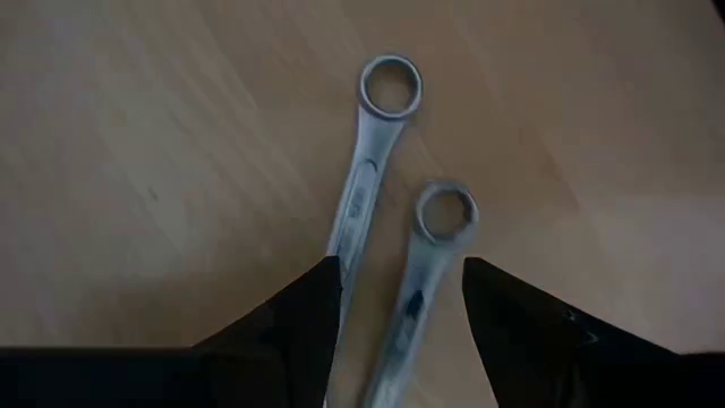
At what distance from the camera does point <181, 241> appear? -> Approx. 10.6 cm
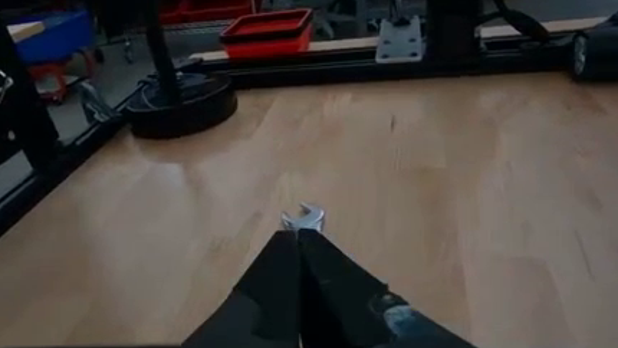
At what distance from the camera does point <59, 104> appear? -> Approx. 291.8 cm
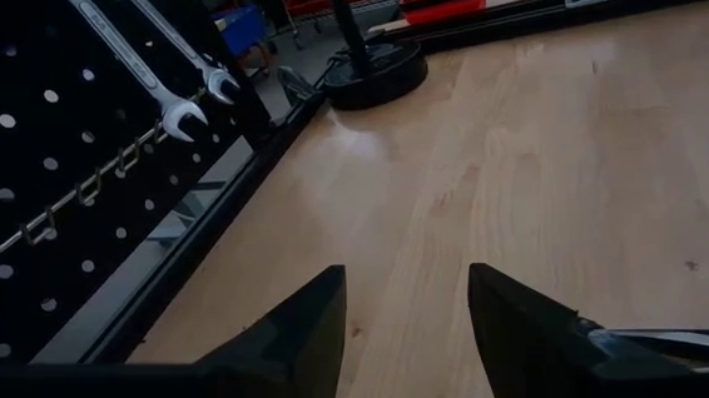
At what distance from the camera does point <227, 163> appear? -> Approx. 43.8 cm
